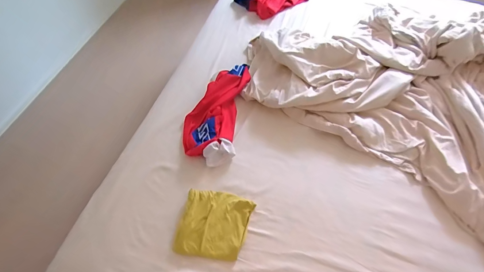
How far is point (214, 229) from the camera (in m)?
0.80
